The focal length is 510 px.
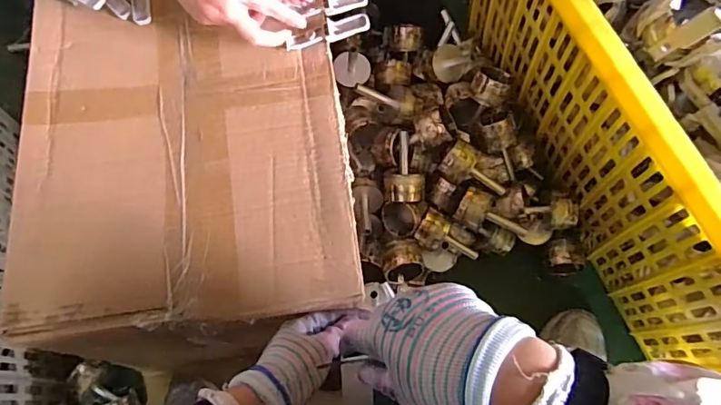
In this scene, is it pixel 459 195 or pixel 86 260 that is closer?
pixel 86 260

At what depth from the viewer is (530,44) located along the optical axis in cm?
73.6

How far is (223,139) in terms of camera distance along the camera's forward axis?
23.18 inches

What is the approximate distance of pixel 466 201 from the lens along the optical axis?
78.2cm

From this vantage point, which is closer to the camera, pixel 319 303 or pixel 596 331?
pixel 319 303

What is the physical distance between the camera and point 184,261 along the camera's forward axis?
530mm

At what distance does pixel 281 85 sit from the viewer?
2.012 feet

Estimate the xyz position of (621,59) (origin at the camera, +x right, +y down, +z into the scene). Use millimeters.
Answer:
(267, -146, 518)

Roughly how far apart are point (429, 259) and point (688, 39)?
46.1cm

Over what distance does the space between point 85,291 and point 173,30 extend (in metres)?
0.338

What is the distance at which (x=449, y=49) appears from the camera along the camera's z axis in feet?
2.828

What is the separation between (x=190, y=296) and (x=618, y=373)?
1.277ft

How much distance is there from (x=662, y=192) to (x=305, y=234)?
411mm

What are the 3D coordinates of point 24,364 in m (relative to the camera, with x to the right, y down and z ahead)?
(-0.479, 0.231, 0.722)

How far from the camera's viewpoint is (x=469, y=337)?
32.2 cm

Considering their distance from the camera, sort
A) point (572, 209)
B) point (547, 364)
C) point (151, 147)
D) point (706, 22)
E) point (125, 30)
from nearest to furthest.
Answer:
point (547, 364) → point (706, 22) → point (151, 147) → point (125, 30) → point (572, 209)

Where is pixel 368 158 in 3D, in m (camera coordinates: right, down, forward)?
(0.013, -0.074, 0.852)

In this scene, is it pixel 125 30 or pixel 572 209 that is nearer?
pixel 125 30

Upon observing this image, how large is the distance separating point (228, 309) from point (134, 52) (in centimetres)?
35.5

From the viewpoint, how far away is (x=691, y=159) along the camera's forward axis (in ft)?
1.542

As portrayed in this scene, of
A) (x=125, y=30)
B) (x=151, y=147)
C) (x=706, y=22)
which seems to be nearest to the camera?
(x=706, y=22)

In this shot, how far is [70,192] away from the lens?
0.564 m

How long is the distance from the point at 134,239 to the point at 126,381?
38.2 cm
